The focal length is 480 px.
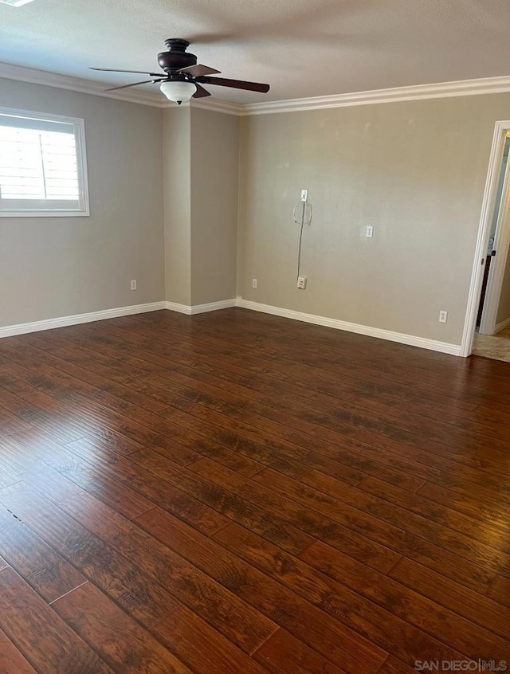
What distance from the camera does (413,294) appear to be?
505cm

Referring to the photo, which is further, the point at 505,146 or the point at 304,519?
the point at 505,146

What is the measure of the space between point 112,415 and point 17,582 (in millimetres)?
1483

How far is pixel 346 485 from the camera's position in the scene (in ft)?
8.45

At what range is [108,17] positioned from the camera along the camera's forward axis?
3000 mm

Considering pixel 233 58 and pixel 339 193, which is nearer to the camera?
pixel 233 58

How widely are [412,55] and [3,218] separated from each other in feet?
12.6

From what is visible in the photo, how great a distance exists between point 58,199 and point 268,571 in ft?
14.3

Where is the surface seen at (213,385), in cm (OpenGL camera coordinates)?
(-34, -39, -388)

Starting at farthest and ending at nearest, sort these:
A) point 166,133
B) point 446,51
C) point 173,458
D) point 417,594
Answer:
point 166,133 > point 446,51 > point 173,458 > point 417,594

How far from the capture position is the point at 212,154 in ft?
19.0

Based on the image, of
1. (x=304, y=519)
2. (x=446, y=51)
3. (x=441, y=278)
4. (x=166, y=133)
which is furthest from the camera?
(x=166, y=133)

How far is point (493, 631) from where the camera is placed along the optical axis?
1717 mm

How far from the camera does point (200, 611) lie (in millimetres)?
1759

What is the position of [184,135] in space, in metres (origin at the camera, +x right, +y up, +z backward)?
(-0.81, 2.31, -5.55)

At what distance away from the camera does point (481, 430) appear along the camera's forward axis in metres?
3.27

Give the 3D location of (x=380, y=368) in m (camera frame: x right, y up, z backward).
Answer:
(1.15, -0.29, -4.43)

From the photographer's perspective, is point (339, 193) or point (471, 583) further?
point (339, 193)

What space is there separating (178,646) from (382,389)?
8.89 ft

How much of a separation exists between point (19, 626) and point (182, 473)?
1.07m

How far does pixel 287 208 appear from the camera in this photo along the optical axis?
19.3 ft

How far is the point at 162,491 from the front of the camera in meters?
2.46

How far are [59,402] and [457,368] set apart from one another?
3.44 meters
